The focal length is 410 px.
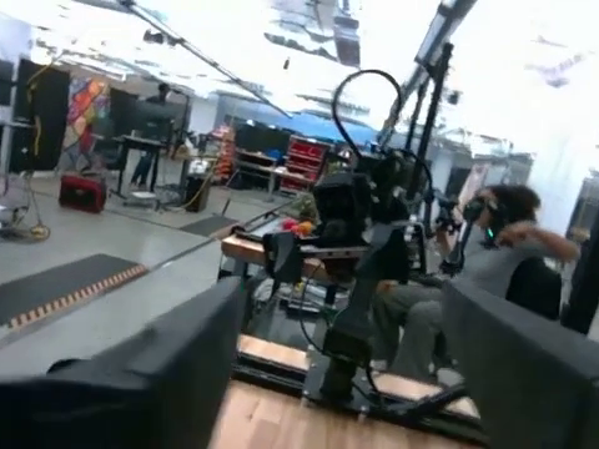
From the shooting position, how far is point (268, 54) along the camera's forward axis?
17.209 ft

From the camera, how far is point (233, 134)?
5.529m

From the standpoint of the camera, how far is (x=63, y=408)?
40 millimetres

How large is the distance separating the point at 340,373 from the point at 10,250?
11.508 ft

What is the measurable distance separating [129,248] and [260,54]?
117.69 inches

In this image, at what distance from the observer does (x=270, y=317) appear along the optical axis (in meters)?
2.729

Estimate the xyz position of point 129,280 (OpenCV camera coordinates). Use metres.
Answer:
(-1.353, 0.443, 3.247)

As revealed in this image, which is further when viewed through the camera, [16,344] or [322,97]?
[322,97]

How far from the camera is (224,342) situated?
88 millimetres

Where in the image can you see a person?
(498, 250)

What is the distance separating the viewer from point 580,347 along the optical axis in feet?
0.218

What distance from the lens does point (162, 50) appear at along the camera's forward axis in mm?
5210

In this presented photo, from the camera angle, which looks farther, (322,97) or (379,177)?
(322,97)

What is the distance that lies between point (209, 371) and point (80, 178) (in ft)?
17.758

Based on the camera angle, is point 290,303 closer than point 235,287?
No

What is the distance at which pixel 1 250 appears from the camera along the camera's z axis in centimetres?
326.1

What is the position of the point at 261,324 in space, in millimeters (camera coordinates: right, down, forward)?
(-242, 642, 2588)

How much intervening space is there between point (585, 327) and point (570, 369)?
748 mm
